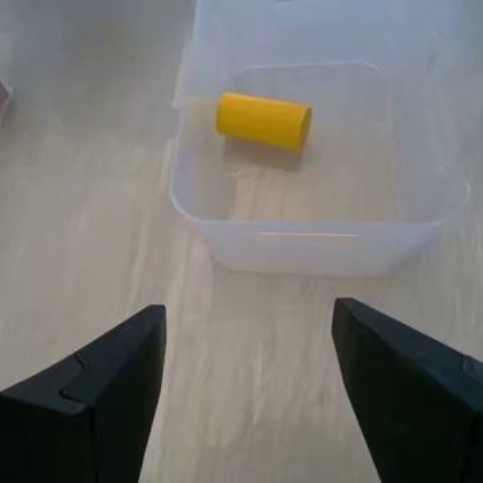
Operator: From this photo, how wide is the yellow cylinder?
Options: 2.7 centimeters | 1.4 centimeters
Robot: 2.7 centimeters
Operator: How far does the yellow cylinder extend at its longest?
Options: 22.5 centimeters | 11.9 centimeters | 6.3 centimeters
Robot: 6.3 centimeters
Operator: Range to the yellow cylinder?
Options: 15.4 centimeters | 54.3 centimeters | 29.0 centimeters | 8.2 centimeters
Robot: 29.0 centimeters
